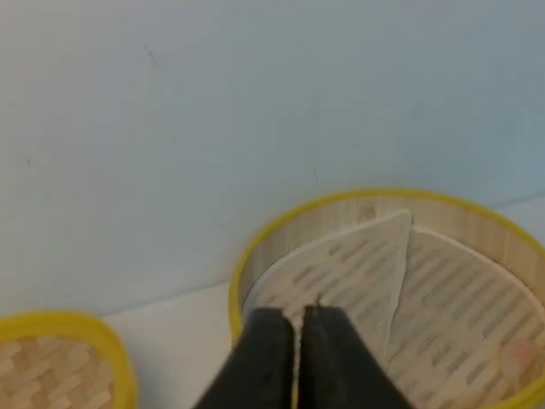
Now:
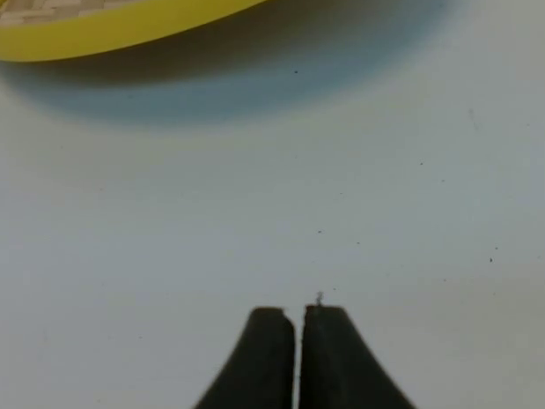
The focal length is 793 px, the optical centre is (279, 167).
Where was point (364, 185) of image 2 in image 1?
out of view
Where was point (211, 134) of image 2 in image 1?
out of view
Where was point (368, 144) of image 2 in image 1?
out of view
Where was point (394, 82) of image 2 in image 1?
out of view
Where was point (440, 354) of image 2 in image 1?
out of view
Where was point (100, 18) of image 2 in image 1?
out of view
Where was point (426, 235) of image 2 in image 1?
out of view
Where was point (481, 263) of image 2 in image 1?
out of view
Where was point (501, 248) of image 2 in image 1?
out of view
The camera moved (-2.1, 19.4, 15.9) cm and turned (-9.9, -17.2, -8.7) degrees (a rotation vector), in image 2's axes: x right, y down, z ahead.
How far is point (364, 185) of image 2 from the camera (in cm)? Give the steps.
In image 1: out of view, so can't triangulate
Depth by eye: about 33.4 cm
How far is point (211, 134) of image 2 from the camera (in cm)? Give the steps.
In image 1: out of view, so can't triangulate
Depth by eye: about 36.9 cm
